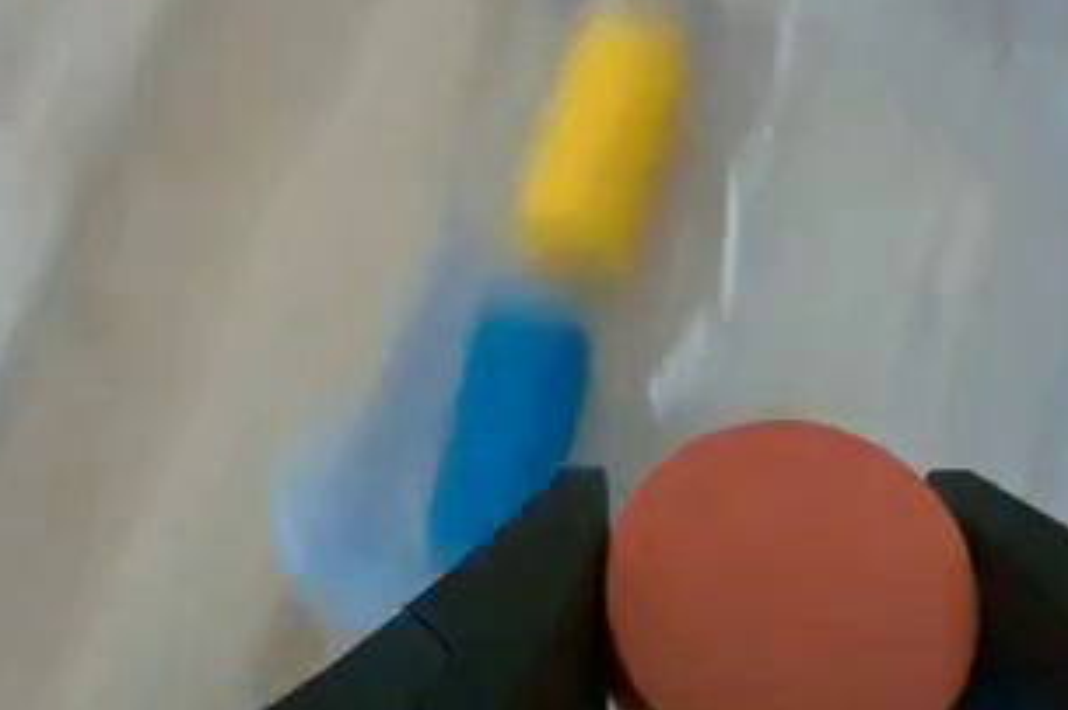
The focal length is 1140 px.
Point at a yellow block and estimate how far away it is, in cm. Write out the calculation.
Location: (597, 166)
Edge pixels: (545, 118), (667, 163)
Size in pixels = √((667 - 545)² + (163 - 118)²) = 130 px
Actual size ≈ 3.2 cm
Depth = focal length × actual size / size in pixels = 1140 × 3.2 / 130 = 28.1 cm
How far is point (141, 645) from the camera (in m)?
0.27
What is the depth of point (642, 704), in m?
0.07
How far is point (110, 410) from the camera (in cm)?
28.4
